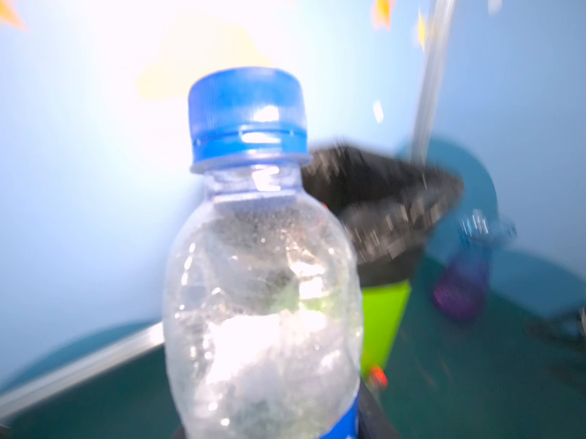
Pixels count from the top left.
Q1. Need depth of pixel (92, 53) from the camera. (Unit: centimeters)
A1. 33.8 centimeters.

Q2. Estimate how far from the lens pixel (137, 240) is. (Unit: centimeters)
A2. 45.9 centimeters.

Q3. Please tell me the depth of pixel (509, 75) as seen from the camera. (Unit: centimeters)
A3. 57.7 centimeters.

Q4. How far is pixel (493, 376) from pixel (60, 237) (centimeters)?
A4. 83.5 centimeters.

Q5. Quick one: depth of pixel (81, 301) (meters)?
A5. 0.443 meters.

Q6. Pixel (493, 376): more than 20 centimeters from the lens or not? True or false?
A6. True.

